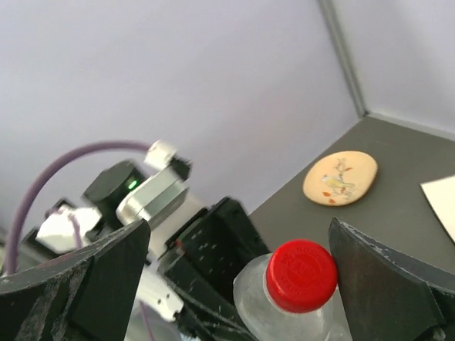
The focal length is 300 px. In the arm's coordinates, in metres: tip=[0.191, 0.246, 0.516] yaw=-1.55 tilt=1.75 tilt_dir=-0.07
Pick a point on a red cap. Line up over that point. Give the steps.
Red cap: at (302, 271)
Spot straight below the gripper: below the picture
Offset right in the picture ≈ 0.023 m
Offset up in the picture ≈ -0.025 m (as if seen from straight overhead; perspective puts the point's pixel above the landing spot)
Picture right, in the arm's axes = (cos(yaw), sin(yaw)) = (cos(-1.55), sin(-1.55)) = (0.021, -1.000)
Picture up, in the arm's axes = (-sin(yaw), cos(yaw)) = (1.000, 0.021)
Move = offset right × picture right + offset up × picture up = 0.023 × (0.021, -1.000) + (-0.025) × (1.000, 0.021) = (-0.025, -0.024) m
Target = tip + move = (0.191, 0.246) + (-0.025, -0.024) = (0.166, 0.222) m
Distance to move = √((-0.025)² + (-0.024)²) = 0.035 m
Lined up already (within 0.02 m)? 0.035 ≥ 0.02, so no
